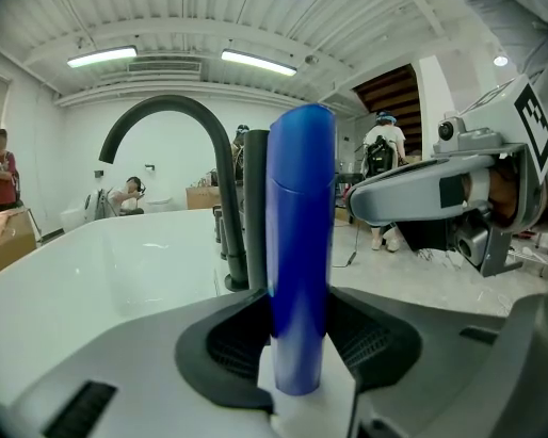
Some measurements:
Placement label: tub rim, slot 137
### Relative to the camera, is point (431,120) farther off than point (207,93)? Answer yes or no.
No.

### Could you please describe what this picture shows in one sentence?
A gripper holds an upright blue cylindrical object beside a white tub with a dark faucet, while several people are in the bright room behind and another gripper-like device is on the right.

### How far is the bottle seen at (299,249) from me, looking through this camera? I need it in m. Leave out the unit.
0.07

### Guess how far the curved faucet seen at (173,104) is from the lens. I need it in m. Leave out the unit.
0.18

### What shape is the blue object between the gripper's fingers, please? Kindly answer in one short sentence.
It is a tall cylinder.

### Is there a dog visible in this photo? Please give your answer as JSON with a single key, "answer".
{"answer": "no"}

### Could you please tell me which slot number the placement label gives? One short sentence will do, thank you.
The label gives slot 137.

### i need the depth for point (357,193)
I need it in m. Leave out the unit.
0.10

